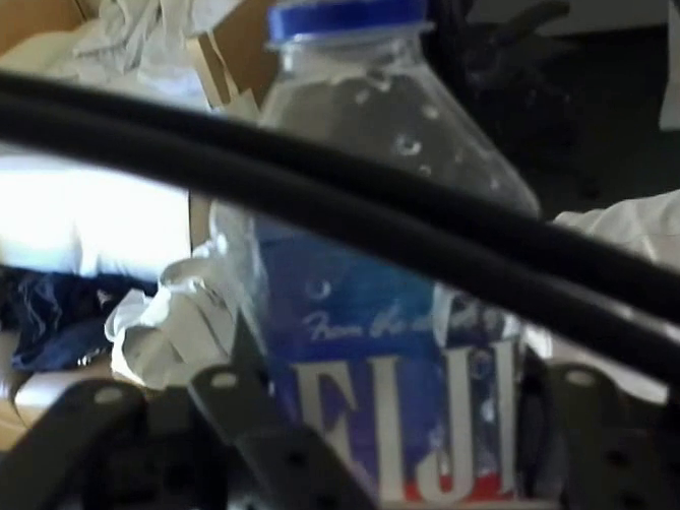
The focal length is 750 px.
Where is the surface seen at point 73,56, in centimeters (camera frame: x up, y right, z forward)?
(100.2, -133.4, 362.2)

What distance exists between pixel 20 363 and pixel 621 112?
2592 mm

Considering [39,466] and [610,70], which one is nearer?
[39,466]

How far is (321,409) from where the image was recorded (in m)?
0.136

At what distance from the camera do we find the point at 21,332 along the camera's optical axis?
2266 mm

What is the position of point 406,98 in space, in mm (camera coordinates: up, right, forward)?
(28, 11, 137)

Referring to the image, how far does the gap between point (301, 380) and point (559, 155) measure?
317.2cm

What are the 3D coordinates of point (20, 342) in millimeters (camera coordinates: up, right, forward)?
(-278, -1008, 2239)

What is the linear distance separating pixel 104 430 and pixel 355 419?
0.048m

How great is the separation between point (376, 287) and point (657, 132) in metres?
3.292

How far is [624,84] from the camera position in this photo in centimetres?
345.8

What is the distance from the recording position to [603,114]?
10.970ft

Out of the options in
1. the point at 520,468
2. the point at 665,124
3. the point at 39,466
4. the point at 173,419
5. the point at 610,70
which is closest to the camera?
the point at 39,466

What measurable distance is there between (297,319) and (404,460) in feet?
0.108

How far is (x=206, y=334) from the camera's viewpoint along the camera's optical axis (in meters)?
1.902

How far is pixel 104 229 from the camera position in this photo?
84.95 inches

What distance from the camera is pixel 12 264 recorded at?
2.445 metres

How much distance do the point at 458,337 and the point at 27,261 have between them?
97.21 inches

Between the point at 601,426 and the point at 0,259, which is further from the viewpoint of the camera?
the point at 0,259

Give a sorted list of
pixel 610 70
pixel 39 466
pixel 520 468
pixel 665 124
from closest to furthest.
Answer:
pixel 39 466 < pixel 520 468 < pixel 665 124 < pixel 610 70

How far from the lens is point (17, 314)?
2319 mm

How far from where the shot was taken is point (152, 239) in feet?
6.866

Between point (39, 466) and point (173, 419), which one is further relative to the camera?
point (173, 419)
